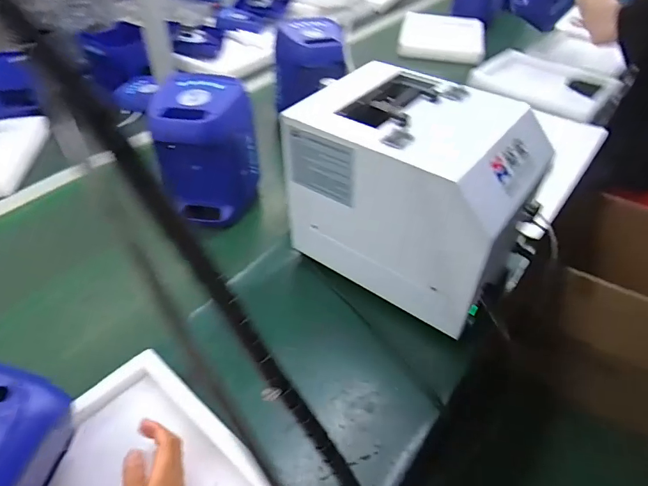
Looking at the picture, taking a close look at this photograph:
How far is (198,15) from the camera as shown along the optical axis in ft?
5.445

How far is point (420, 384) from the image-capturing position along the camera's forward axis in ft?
1.993

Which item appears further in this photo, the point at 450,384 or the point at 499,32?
the point at 499,32

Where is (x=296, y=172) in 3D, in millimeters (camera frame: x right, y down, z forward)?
(-42, -107, 664)

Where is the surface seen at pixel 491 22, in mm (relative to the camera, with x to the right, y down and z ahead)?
(725, -955, 1879)

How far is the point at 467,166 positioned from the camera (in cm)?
53.7

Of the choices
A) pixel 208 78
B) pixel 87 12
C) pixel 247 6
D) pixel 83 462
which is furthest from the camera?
pixel 247 6

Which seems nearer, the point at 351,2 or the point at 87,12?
the point at 87,12

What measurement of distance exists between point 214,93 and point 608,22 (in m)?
1.259

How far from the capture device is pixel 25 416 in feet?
1.300

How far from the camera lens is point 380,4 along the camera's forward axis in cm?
205.2

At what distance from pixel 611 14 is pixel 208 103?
4.190 ft

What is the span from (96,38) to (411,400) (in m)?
1.400

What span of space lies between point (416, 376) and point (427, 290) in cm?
12.3

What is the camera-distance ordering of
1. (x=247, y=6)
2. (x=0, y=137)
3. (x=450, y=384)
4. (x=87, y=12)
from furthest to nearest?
1. (x=247, y=6)
2. (x=87, y=12)
3. (x=0, y=137)
4. (x=450, y=384)

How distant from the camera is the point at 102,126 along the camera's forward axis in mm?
231

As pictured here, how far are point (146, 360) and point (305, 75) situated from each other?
72.7 centimetres

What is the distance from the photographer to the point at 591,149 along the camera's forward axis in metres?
1.116

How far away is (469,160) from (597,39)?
1.166 metres

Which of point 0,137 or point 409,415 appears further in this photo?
point 0,137

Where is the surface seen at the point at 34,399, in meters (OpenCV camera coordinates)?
(-0.273, 0.147, 0.408)

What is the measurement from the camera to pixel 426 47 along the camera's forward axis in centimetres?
161.1

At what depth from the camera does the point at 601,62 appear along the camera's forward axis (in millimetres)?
1360
